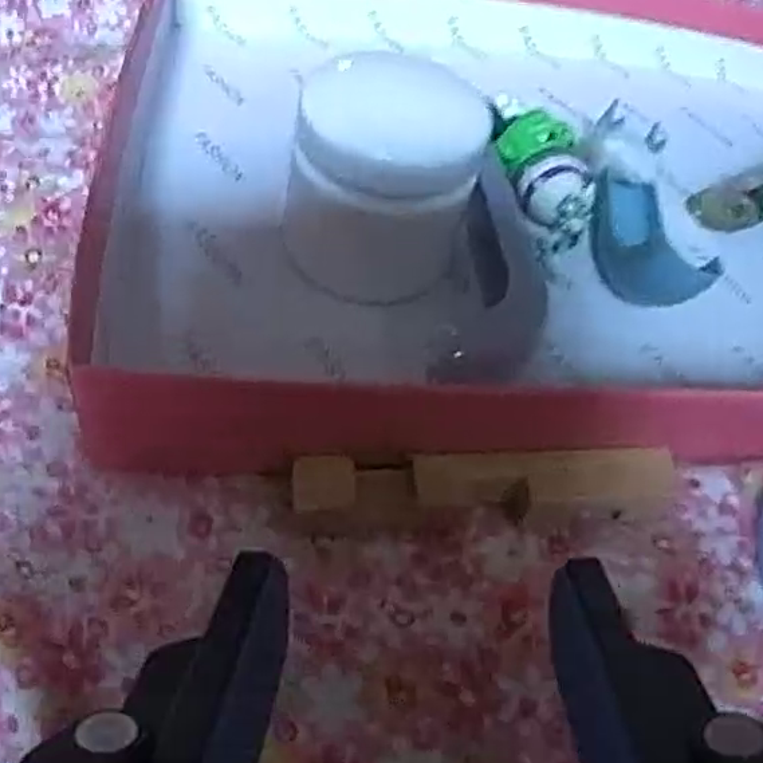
Distance of the red shallow box at (174, 415) relative to the white jar at (390, 142), in millimetres? 66 mm
how long the white jar at (390, 142) in real life
In millimetres, please. 55 mm
Width of the white jar at (390, 142) please. In millimetres, please. 38 mm
